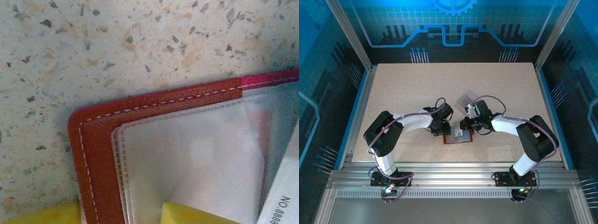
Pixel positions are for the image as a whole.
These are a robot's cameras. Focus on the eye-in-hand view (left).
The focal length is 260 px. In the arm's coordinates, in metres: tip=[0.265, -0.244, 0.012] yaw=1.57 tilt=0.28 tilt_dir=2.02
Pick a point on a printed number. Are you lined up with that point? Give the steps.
Printed number: pixel (279, 215)
Spot straight below the gripper: (120, 215)
Gap right in the image ~ 0.063 m
Gap up in the image ~ -0.007 m
Image right, in the arm's axes = (cos(yaw), sin(yaw)) = (cos(1.57), sin(1.57)) = (0.001, 1.000)
Image up, in the arm's axes = (-sin(yaw), cos(yaw)) = (-1.000, 0.001)
Move = gap right * image right + gap up * image up = 0.063 * (0.001, 1.000) + (-0.007) * (-1.000, 0.001) = (0.007, 0.063) m
Goal = tip + move = (0.265, -0.244) + (0.007, 0.063) = (0.272, -0.181) m
Length of the move = sqrt(0.007**2 + 0.063**2) = 0.063 m
Lined up (within 0.02 m)? 0.063 >= 0.02, so no
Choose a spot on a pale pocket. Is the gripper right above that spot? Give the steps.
Pale pocket: pixel (191, 153)
Spot straight below the gripper: (120, 215)
Gap right in the image ~ 0.024 m
Gap up in the image ~ 0.023 m
Image right, in the arm's axes = (cos(yaw), sin(yaw)) = (cos(1.57), sin(1.57)) = (0.001, 1.000)
Image up, in the arm's axes = (-sin(yaw), cos(yaw)) = (-1.000, 0.001)
Move = gap right * image right + gap up * image up = 0.024 * (0.001, 1.000) + 0.023 * (-1.000, 0.001) = (-0.023, 0.024) m
Goal = tip + move = (0.265, -0.244) + (-0.023, 0.024) = (0.242, -0.220) m
Length of the move = sqrt((-0.023)**2 + 0.024**2) = 0.033 m
Lined up (within 0.02 m)? 0.033 >= 0.02, so no
